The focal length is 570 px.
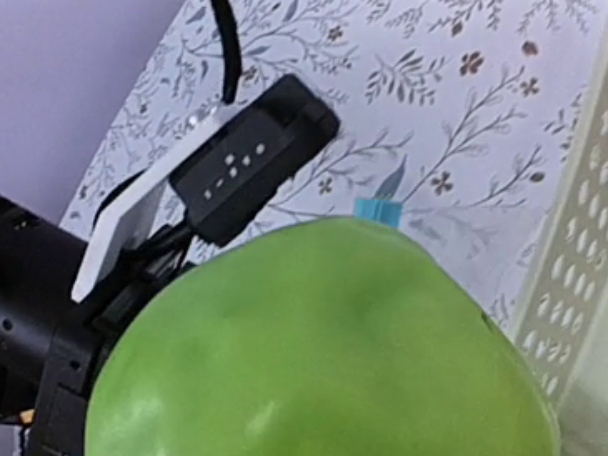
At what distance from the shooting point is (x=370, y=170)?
35.8 cm

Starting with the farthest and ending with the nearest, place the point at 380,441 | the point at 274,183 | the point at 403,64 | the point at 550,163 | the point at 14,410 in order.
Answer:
the point at 14,410
the point at 403,64
the point at 550,163
the point at 274,183
the point at 380,441

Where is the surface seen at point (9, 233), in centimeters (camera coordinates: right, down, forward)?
(-10.3, 0.3, 18.1)

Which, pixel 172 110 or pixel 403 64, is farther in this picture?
pixel 172 110

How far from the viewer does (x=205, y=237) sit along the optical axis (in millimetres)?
167

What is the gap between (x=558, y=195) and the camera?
0.188 metres

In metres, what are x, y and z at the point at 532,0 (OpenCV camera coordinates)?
(0.141, -0.139, 0.312)

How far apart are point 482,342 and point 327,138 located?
9.4cm

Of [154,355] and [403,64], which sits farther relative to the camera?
[403,64]

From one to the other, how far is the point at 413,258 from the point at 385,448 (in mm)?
30

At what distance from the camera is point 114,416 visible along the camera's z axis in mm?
76

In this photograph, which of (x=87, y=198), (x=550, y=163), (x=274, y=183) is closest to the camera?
(x=274, y=183)

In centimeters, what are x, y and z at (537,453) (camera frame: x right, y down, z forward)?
(3.4, 3.4, 7.4)

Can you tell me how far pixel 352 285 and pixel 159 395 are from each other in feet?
0.101

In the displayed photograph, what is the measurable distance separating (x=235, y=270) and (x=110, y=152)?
0.561 metres

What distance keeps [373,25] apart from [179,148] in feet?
0.923

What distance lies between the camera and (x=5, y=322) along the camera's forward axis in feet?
0.561

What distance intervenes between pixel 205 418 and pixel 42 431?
11.4 cm

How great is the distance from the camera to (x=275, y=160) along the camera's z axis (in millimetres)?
157

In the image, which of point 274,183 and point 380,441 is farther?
point 274,183

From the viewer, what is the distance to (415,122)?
34.5 centimetres

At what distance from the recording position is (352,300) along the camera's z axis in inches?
3.04

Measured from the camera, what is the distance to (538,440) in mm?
76
